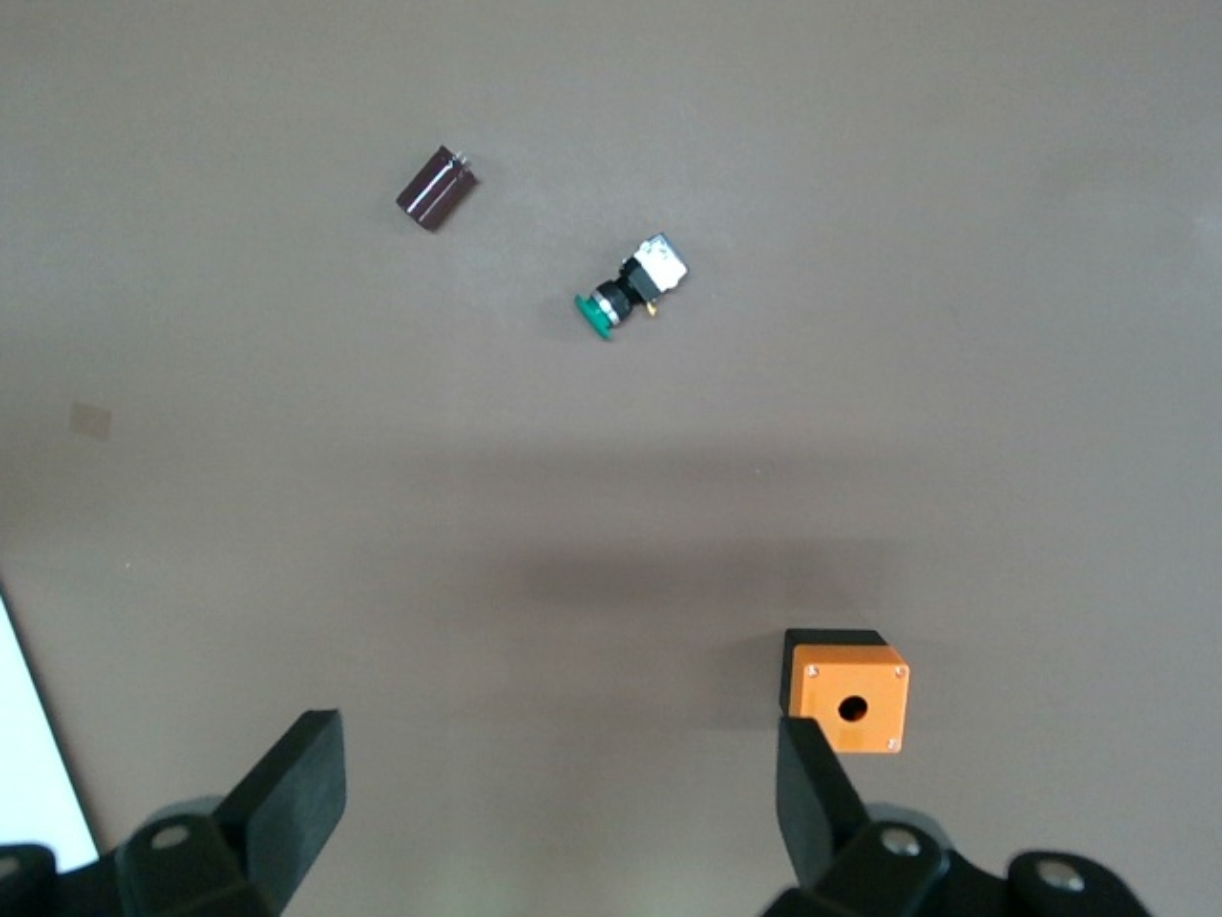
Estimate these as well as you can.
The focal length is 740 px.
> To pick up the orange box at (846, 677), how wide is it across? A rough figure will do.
The estimated width of the orange box at (846, 677) is 88 mm.
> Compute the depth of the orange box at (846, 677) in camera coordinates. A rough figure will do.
Along the camera's viewing axis, the orange box at (846, 677) is 537 mm out.
